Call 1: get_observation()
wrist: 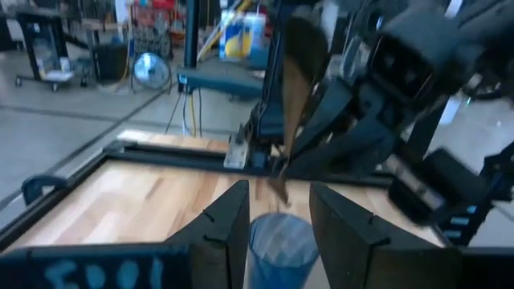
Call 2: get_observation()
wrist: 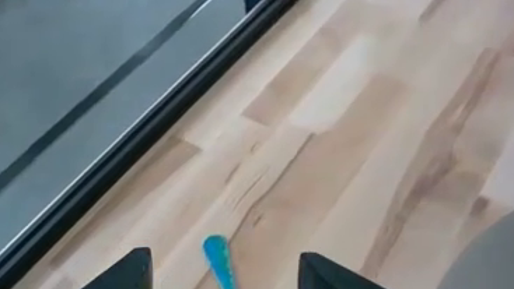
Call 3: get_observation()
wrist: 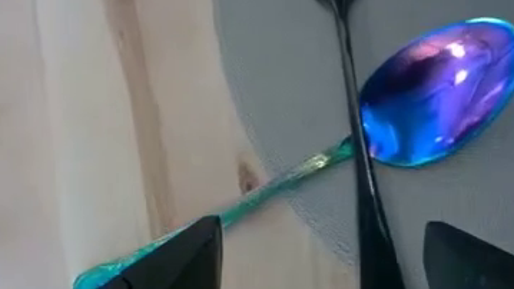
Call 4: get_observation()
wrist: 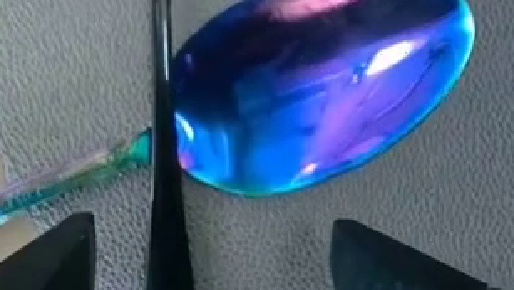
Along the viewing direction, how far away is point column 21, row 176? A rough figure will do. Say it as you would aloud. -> One hundred twenty-two millimetres
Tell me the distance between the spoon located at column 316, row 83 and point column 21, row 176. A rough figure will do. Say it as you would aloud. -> Seventy-one millimetres
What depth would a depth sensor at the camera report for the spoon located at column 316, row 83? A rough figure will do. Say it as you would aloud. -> One hundred seven millimetres
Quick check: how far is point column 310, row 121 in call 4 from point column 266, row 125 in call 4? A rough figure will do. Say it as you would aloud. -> Eight millimetres
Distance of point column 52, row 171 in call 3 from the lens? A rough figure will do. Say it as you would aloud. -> Two hundred twenty-five millimetres
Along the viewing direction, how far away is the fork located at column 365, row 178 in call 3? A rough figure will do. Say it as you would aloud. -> One hundred seventy-nine millimetres
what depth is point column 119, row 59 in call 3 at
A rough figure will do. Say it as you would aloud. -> Two hundred twenty-seven millimetres
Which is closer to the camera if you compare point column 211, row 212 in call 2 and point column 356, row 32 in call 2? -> Point column 211, row 212 in call 2
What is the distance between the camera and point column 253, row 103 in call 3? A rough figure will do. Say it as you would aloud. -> Two hundred one millimetres
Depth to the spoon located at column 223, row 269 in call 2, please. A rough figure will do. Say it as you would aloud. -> Three hundred forty-five millimetres
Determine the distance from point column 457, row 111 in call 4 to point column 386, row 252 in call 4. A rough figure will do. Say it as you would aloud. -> Fifty-eight millimetres
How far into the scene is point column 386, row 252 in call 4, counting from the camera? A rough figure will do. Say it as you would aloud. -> Ninety-three millimetres
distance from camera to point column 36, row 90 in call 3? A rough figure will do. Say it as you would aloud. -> Two hundred thirty-seven millimetres
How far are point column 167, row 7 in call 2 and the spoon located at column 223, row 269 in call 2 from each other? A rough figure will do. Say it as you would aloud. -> Two thousand eighty-eight millimetres
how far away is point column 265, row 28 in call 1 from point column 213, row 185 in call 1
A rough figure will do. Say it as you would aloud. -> Eight hundred sixty-seven millimetres
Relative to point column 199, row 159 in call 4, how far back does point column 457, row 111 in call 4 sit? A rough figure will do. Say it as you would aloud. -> Twenty-three millimetres
